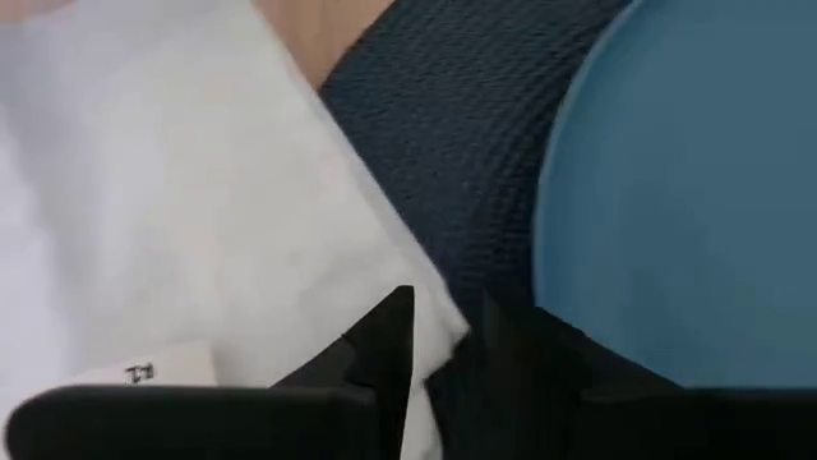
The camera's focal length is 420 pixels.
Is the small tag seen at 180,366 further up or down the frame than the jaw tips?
In the frame, the small tag seen at 180,366 appears further down.
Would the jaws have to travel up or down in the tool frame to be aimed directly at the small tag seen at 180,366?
It's down.
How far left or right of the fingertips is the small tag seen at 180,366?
I'd say 8.1 cm left.
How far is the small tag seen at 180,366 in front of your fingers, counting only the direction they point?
0.8 cm or so.
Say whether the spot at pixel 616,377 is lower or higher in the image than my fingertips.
The spot at pixel 616,377 is lower in the image.
